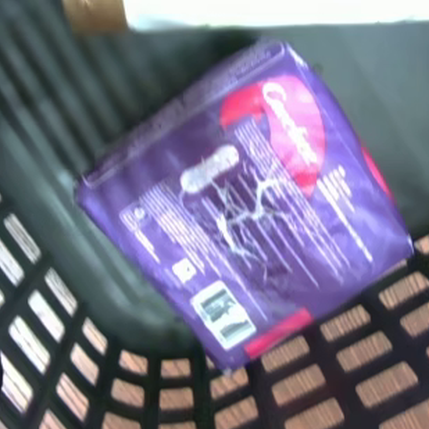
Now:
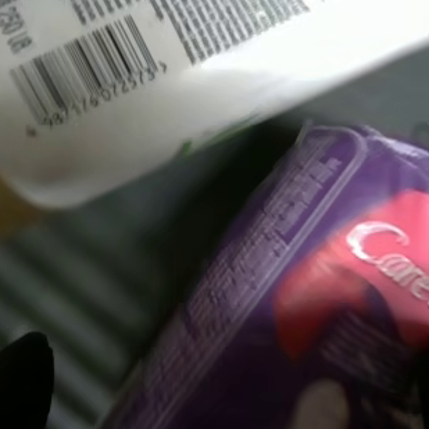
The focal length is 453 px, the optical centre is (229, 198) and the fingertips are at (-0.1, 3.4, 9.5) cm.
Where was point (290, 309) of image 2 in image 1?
[230, 105]
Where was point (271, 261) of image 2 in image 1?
[228, 84]
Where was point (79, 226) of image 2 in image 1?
[121, 47]
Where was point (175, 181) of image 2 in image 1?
[184, 42]
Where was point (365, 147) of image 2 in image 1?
[283, 52]
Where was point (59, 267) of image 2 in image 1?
[102, 63]
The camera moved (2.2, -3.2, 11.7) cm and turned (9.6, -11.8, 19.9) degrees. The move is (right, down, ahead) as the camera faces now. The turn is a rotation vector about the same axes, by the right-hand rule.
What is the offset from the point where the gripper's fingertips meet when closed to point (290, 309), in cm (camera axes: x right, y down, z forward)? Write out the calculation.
Same point in image 1: (230, 105)
Lens distortion: small
With the camera's turn undone = (230, 105) rotated by (-9.6, 11.8, -19.9) degrees = (303, 169)
Shift in y = 169 - 309 = -140 px
Pixels from centre = 169 - 198 = -29 px
Depth = (focal length * move down - pixels from centre * move ahead) / shift = (453 * (-3.2) - (-29) * 11.7) / (-140) = (-1449.6 - (-339.3)) / (-140) = -1110.3 / (-140) = 7.9 cm
Right of the camera = (x - centre x) * depth / focal length = (290 - 229) * 7.9 / 453 = 1.1 cm
Down from the camera = (y - centre y) * depth / focal length = (309 - 198) * 7.9 / 453 = 1.9 cm
From the fingertips = (right, down, depth) - fingertips = (1.1, 1.9, 7.9) - (-0.1, 3.4, 9.5) = (1.2, -1.5, -1.6) cm
Would closing now pinch that exact spot? no
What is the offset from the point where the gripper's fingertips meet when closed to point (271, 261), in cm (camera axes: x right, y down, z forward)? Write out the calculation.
Same point in image 1: (228, 84)
Lens distortion: small
With the camera's turn undone = (228, 84) rotated by (-9.6, 11.8, -19.9) degrees = (294, 151)
Shift in y = 151 - 261 = -110 px
Pixels from centre = 151 - 198 = -47 px
Depth = (focal length * move down - pixels from centre * move ahead) / shift = (453 * (-3.2) - (-47) * 11.7) / (-110) = (-1449.6 - (-549.9)) / (-110) = -899.7 / (-110) = 8.2 cm
Right of the camera = (x - centre x) * depth / focal length = (271 - 229) * 8.2 / 453 = 0.8 cm
Down from the camera = (y - centre y) * depth / focal length = (261 - 198) * 8.2 / 453 = 1.1 cm
From the fingertips = (right, down, depth) - fingertips = (0.8, 1.1, 8.2) - (-0.1, 3.4, 9.5) = (0.9, -2.3, -1.3) cm
Would closing now pinch that exact spot? no
